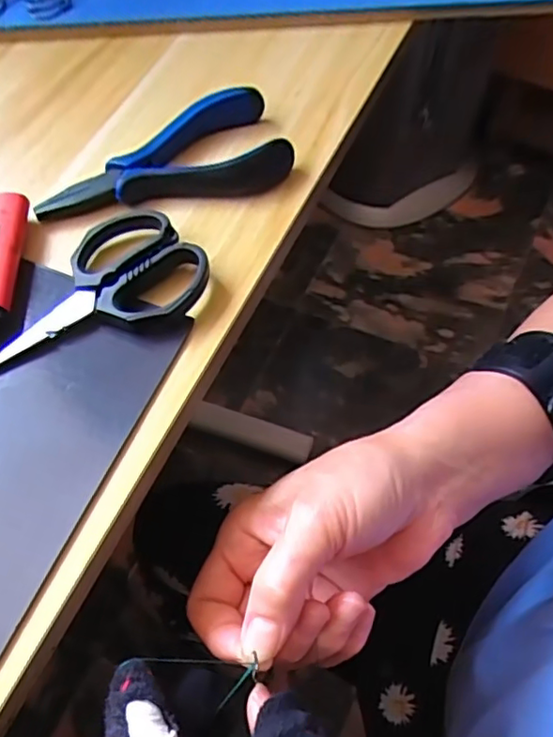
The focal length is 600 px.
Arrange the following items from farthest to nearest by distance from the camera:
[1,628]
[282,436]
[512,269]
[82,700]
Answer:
[512,269]
[282,436]
[82,700]
[1,628]

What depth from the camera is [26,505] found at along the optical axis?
22.3 cm

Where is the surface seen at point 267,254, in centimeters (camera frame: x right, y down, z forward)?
(-0.5, -5.0, 28.7)

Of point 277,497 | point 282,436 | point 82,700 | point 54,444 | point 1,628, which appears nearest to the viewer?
point 1,628

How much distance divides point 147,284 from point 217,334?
0.038 m

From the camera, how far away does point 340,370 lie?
128.0cm

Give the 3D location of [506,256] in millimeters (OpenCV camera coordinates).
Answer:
(518, -241, 1457)

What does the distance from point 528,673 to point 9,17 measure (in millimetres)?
483

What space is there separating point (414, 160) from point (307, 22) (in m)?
1.022

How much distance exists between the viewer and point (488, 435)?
284mm

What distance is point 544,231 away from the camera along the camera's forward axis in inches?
59.31

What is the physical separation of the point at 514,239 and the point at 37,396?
1436mm

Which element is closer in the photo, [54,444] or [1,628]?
[1,628]

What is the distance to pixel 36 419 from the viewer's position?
0.771 ft

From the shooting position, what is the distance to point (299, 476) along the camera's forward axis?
26.0 cm

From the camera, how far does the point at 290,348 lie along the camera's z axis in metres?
1.321

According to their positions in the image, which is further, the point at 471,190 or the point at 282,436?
the point at 471,190

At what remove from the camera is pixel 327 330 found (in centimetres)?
135.3

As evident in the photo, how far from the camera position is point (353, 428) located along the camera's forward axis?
1213 millimetres

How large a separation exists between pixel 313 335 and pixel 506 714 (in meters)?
1.050

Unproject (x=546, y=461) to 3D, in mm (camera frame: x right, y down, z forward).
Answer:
(132, 47, 300)

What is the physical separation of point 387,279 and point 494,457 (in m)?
1.170

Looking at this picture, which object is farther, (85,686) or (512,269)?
(512,269)
